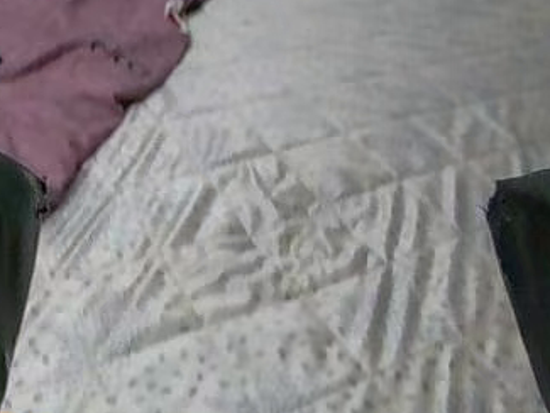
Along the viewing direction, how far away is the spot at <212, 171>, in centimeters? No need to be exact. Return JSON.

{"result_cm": 75}

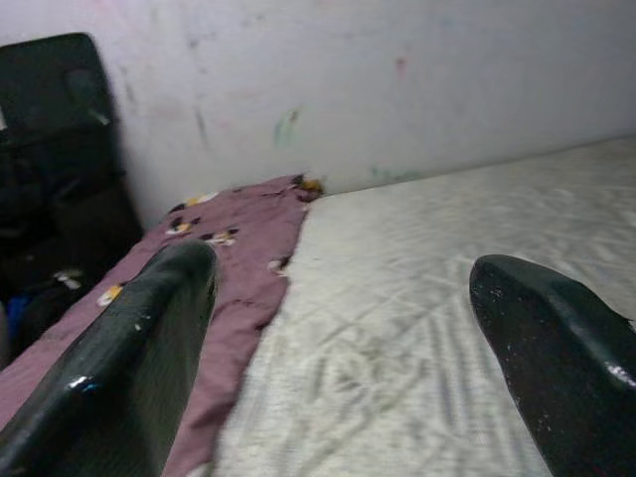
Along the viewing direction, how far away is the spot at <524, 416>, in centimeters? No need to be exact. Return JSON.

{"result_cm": 8}

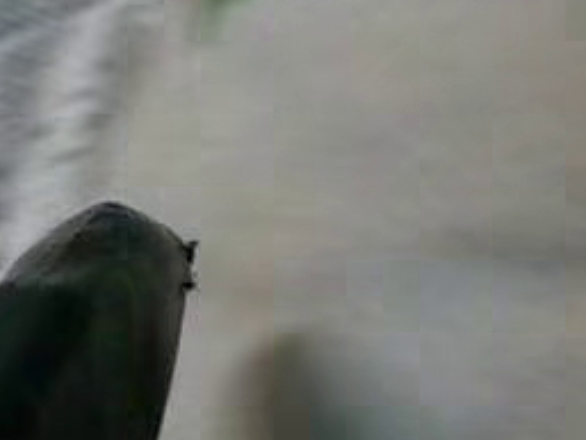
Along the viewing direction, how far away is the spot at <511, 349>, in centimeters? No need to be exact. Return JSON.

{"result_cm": 11}

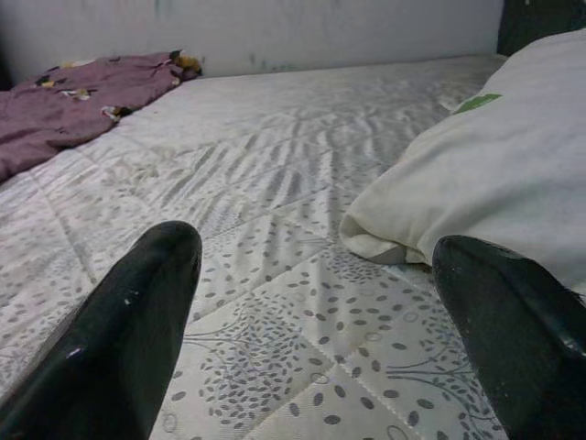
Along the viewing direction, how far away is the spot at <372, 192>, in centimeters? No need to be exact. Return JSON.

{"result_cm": 32}

